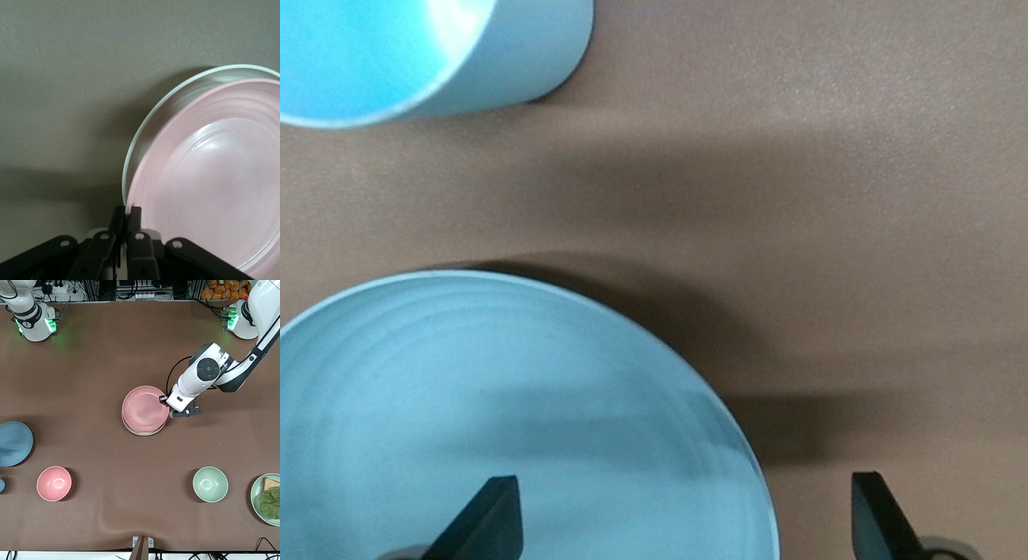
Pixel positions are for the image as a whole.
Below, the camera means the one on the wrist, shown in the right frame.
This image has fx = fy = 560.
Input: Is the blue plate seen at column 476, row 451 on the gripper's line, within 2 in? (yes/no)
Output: no
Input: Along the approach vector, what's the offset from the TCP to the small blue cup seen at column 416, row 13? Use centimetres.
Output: 2.4 cm
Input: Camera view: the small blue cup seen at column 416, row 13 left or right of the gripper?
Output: left
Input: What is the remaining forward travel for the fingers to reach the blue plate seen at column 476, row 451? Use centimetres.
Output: 4.6 cm
